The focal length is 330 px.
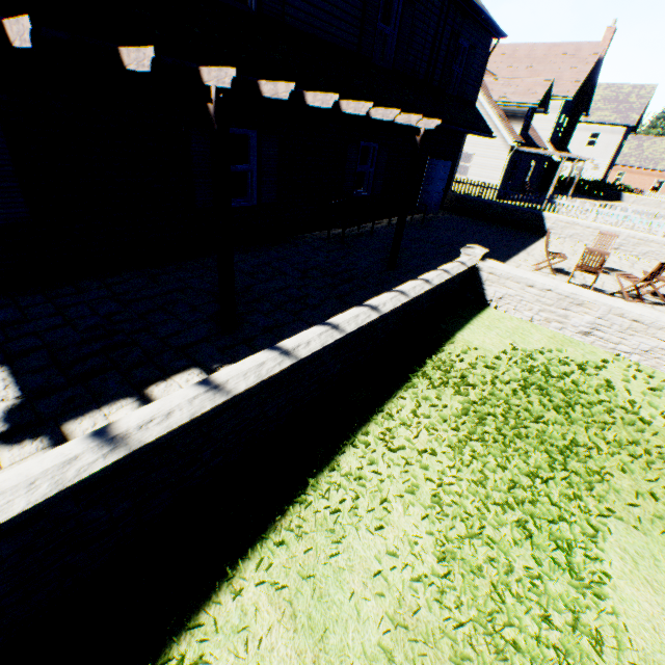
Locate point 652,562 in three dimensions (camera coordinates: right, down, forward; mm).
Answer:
(2911, 2097, 3029)

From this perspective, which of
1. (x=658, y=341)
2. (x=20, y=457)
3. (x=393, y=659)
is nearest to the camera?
(x=393, y=659)

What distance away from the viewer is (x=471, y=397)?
4621 mm

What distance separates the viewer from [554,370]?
5.30 meters

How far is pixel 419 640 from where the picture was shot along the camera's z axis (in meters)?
2.46

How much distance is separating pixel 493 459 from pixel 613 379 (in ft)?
10.4

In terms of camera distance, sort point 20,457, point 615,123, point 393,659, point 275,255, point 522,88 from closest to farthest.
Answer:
point 393,659, point 20,457, point 275,255, point 522,88, point 615,123

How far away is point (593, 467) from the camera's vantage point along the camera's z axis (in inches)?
150

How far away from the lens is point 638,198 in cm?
3209

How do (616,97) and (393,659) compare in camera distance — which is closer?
(393,659)

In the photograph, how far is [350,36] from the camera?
833cm

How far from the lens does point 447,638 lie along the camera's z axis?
248cm

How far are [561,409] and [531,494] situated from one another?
1.58 m

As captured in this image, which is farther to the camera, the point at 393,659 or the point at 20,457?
the point at 20,457

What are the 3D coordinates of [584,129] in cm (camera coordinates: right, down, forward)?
(2963, -2388, 3909)

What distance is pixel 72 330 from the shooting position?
15.1 ft

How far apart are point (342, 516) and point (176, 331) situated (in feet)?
11.3

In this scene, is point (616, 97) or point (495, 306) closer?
point (495, 306)

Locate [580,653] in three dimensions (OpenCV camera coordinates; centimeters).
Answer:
(183, 237, 246)

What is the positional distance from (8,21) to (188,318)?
3.49 meters

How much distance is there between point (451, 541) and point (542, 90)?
2690 cm

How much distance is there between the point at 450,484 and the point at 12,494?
11.4ft

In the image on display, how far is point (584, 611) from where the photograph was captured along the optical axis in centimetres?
259
